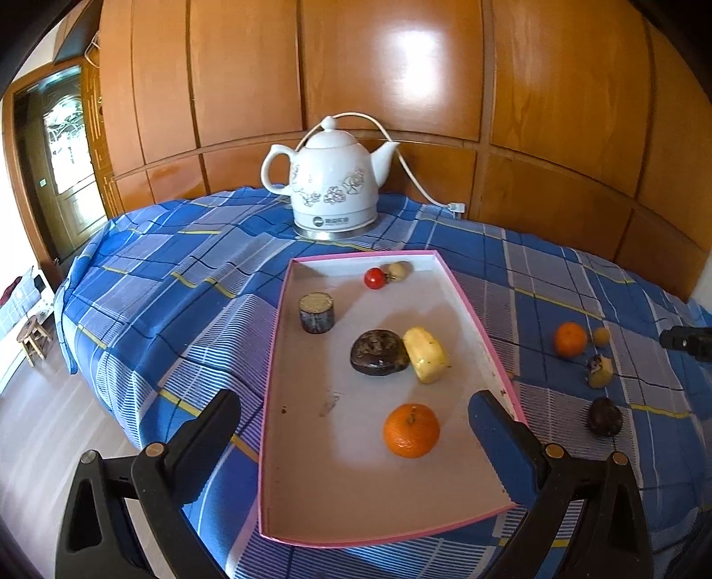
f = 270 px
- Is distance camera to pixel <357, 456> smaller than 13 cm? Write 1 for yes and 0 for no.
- 0
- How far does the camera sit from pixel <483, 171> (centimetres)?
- 44.7 cm
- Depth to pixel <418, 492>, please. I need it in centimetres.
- 15.5 cm
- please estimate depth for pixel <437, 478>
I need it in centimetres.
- 16.2 cm
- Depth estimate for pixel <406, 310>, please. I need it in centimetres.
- 29.4 cm
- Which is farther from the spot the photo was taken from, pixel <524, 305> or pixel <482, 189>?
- pixel <482, 189>
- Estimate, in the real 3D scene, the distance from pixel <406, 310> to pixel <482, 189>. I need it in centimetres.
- 36.5 cm
